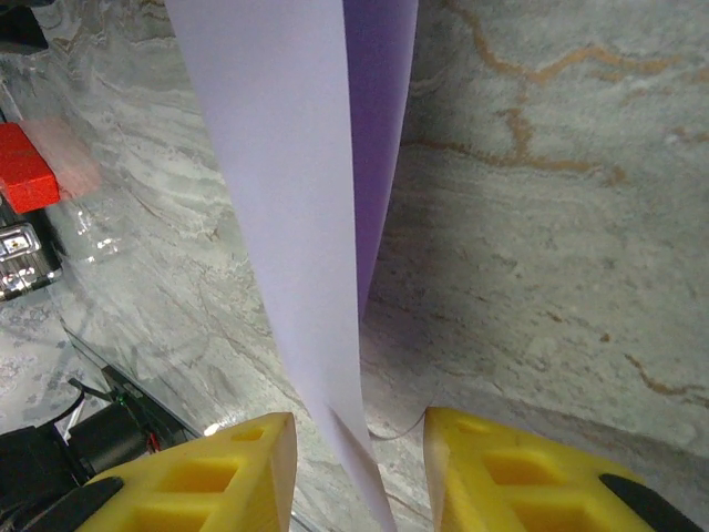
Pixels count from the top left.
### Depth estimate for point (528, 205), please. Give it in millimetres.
80 millimetres

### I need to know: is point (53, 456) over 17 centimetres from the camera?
yes

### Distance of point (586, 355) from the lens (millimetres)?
85 millimetres

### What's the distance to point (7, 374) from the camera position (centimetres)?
61.4 centimetres

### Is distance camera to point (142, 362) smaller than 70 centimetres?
yes

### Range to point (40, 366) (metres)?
0.643 metres

